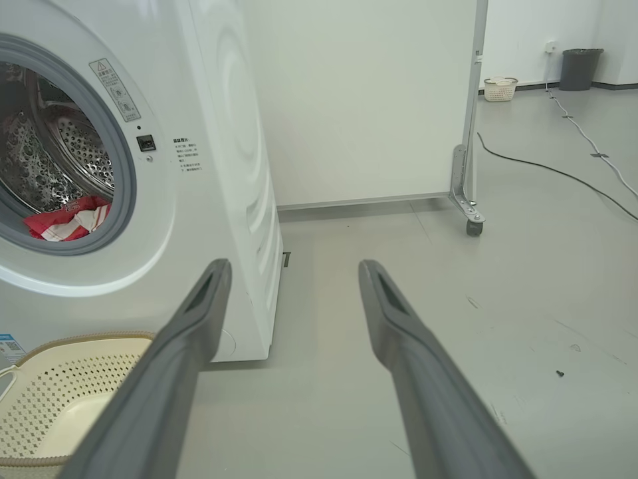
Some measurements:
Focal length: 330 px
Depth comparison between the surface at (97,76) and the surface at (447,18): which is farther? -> the surface at (447,18)
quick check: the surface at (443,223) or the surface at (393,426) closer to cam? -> the surface at (393,426)
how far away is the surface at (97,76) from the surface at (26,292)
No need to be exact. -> 42 cm
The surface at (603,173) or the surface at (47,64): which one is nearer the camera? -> the surface at (47,64)
